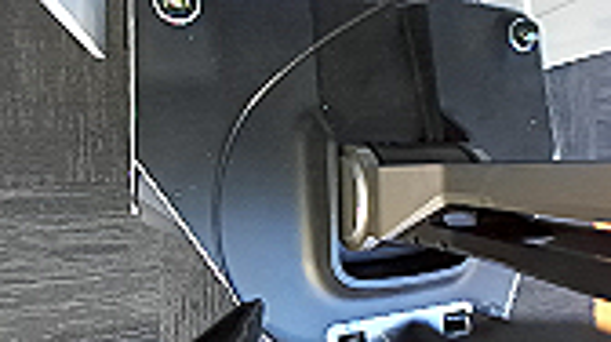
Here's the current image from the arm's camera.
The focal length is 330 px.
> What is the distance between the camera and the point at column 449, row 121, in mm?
roughly 493 millimetres
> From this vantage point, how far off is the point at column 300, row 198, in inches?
roughly 16.1 inches
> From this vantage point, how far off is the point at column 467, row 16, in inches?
roughly 20.8 inches
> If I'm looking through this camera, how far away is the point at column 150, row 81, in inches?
roughly 14.9 inches
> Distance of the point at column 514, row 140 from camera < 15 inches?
no
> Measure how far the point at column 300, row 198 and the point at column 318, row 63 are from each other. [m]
roughly 0.207 metres
